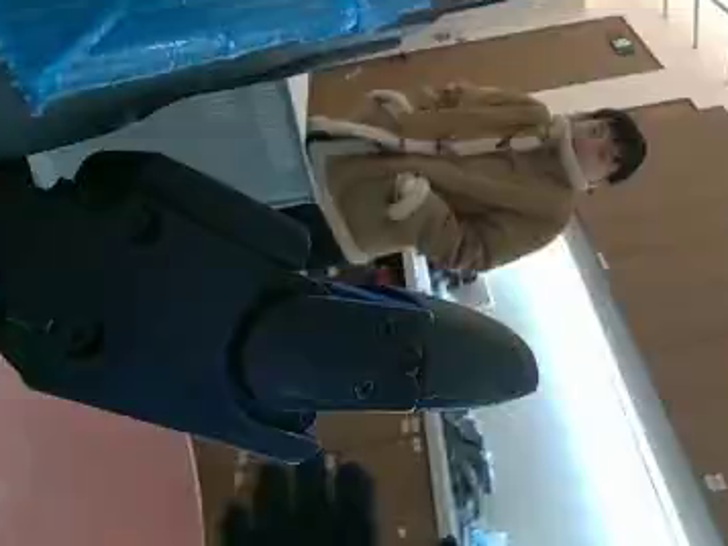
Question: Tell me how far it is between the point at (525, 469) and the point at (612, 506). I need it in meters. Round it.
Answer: 0.3

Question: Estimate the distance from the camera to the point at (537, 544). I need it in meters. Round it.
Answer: 2.7

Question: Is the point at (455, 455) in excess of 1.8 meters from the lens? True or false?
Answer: true

